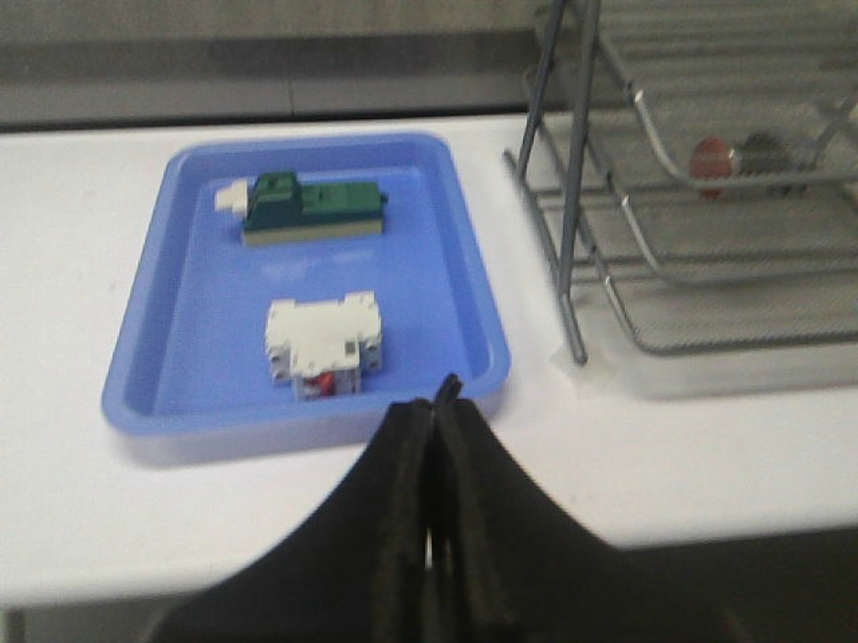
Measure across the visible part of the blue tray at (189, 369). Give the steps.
Real span ≈ 25.5 cm
Opposite edges: (132, 293), (482, 267)
Span in pixels = √((482 - 132)² + (293 - 267)²) = 351 px
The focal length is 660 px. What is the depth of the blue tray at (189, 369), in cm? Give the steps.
Depth = focal length · real span / span in pixels = 660 · 25.5 / 351 = 47.9 cm
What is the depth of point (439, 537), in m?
0.102
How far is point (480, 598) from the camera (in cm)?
6.4
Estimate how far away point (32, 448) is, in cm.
41.7
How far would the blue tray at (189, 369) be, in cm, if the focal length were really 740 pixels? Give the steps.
Depth = focal length · real span / span in pixels = 740 · 25.5 / 351 = 53.8 cm
